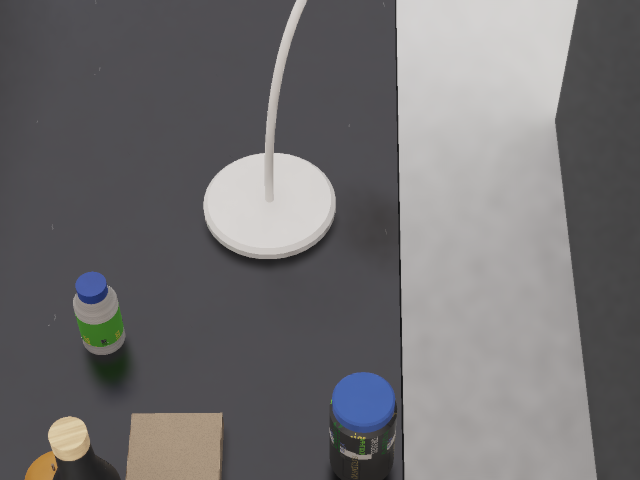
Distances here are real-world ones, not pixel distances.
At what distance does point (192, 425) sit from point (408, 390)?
1.011 m

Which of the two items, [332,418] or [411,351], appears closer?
[332,418]

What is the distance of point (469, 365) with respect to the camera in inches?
89.04

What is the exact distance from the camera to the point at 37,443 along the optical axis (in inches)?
50.31

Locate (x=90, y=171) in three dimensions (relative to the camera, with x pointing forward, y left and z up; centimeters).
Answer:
(149.3, 26.1, 7.8)

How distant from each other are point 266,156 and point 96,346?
0.266 metres

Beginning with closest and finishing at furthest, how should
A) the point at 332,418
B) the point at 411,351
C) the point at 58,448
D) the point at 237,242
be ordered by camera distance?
the point at 58,448 → the point at 332,418 → the point at 237,242 → the point at 411,351

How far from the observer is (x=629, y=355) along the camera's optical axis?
1.894 metres

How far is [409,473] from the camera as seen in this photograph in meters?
2.135

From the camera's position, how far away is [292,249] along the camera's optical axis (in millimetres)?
1404

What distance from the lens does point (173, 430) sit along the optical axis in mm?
1258

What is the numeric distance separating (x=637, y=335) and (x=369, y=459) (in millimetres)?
762

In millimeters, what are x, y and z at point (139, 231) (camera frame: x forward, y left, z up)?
(1439, 198, 9)

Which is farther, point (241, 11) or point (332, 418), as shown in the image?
point (241, 11)

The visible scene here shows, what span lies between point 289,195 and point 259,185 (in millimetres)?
37

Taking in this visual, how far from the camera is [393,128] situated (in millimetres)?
1530

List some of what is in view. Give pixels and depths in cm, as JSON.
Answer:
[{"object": "jar", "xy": [362, 427], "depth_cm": 115.8}]

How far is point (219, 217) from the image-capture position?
4.682 feet
